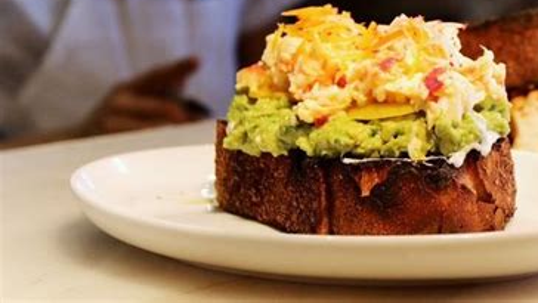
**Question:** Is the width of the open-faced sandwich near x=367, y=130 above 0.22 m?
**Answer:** no

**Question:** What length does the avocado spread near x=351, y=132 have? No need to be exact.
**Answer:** 0.11 m

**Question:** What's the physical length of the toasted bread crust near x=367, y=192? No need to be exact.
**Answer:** 0.12 m

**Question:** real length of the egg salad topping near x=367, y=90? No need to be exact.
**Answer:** 0.11 m

